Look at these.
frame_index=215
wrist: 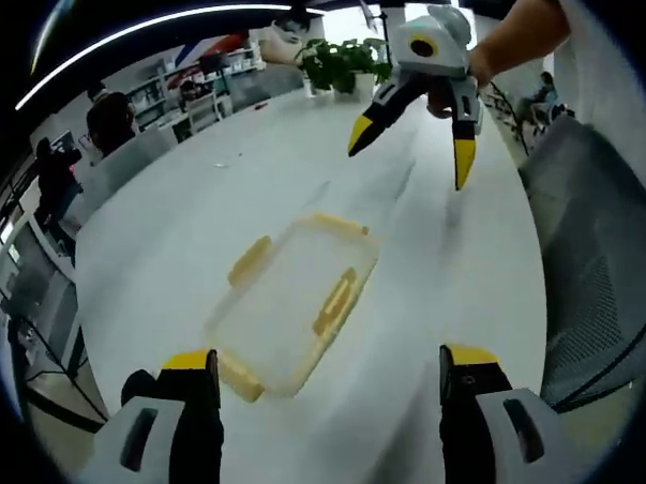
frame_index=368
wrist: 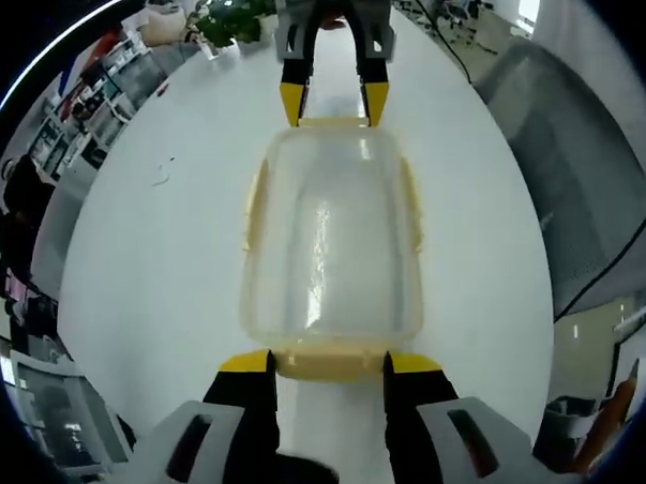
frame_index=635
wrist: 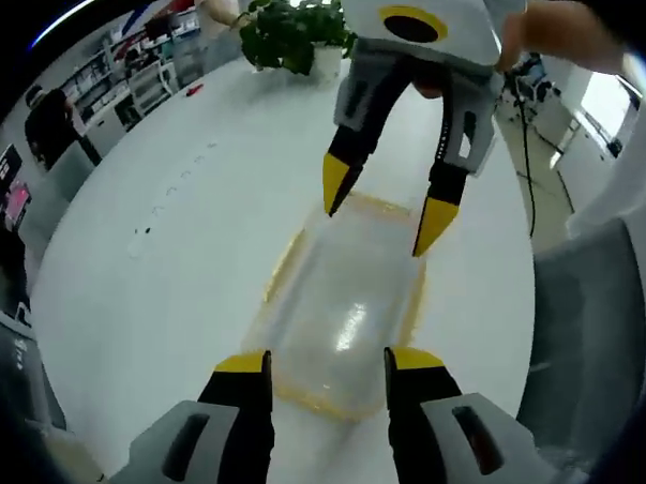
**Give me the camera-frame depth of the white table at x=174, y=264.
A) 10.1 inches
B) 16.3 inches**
A

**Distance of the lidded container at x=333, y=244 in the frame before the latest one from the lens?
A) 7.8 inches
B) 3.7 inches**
A

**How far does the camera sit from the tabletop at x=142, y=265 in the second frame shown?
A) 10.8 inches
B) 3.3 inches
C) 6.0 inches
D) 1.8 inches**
A

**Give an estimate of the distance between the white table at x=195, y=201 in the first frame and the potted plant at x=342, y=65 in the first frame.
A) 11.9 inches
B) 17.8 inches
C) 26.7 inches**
C

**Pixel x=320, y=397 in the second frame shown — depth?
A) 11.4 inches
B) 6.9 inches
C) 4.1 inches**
B

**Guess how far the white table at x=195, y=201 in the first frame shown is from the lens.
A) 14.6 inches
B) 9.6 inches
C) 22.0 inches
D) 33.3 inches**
A

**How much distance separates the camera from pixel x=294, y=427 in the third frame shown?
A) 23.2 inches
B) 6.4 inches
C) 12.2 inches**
B

